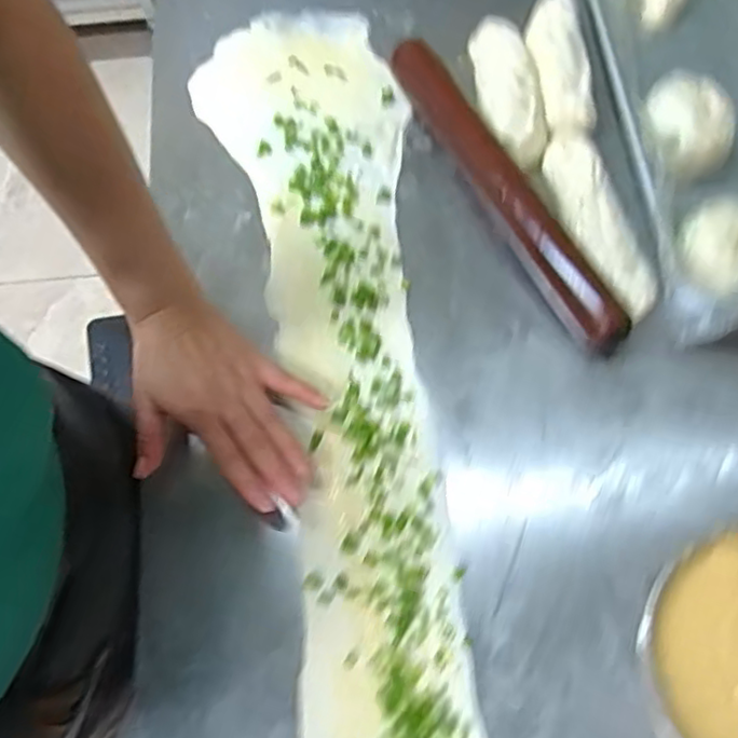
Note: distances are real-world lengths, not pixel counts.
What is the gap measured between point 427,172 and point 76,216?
0.297m

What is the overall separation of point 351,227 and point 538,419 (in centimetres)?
22.0

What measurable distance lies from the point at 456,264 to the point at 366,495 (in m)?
0.206

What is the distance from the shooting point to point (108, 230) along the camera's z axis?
442 mm

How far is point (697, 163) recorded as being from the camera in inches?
22.58

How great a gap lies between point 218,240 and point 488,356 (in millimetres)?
244

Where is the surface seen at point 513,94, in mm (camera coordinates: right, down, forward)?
(123, -229, 604)

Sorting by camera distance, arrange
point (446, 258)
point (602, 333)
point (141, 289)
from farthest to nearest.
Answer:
point (446, 258)
point (602, 333)
point (141, 289)

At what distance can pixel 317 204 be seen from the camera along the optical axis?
23.53 inches

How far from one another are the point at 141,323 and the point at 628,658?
40.6 centimetres

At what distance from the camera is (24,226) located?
5.641 feet

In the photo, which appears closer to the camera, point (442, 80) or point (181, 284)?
point (181, 284)

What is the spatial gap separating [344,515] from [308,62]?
1.397 feet

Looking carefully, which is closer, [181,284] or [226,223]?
[181,284]

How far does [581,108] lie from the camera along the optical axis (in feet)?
1.996

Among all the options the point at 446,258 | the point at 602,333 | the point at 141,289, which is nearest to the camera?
the point at 141,289

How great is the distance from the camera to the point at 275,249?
58.4 centimetres

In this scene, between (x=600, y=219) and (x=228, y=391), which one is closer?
(x=228, y=391)

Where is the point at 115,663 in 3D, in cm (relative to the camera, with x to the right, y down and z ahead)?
(-18.8, 22.1, 50.2)

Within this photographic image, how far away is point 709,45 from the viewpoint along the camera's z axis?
26.17 inches

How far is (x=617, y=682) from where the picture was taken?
1.472ft

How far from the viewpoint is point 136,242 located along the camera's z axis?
0.449 meters

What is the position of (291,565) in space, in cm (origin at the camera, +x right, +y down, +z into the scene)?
(-5.3, 13.8, 47.1)
